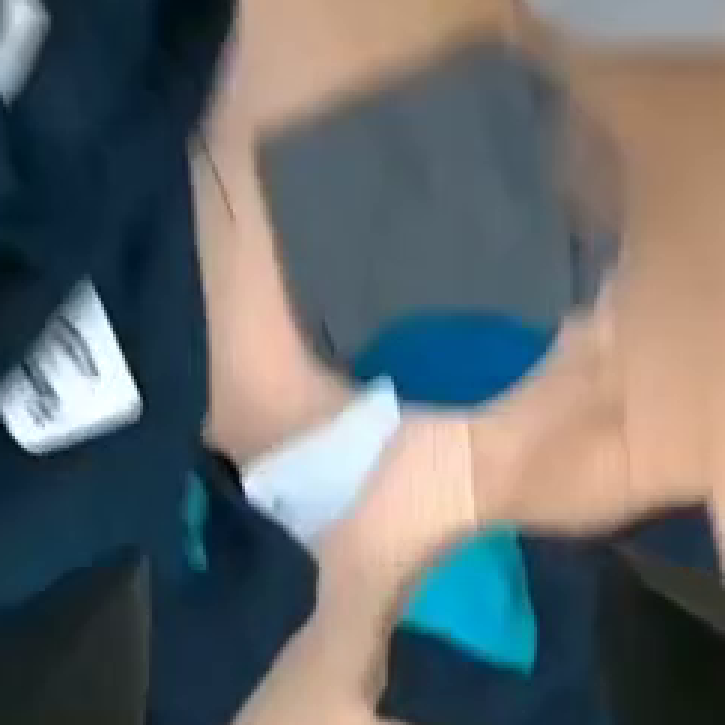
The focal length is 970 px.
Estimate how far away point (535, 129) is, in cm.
29.7
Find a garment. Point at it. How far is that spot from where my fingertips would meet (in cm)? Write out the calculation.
Where the fingertips would meet: pixel (381, 603), depth ≈ 10.9 cm
Garment: pixel (440, 186), depth ≈ 28.9 cm
Forward = object depth - fingertip depth = 28.9 - 10.9 = 18.0 cm
Right of the fingertips ≈ 3.5 cm
Down from the fingertips ≈ -9.4 cm
Total distance = √(forward² + right² + down²) = √(18.0² + 3.5² + (-9.4)²) = 20.6 cm
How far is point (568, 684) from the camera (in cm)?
27.9
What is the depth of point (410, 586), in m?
0.289
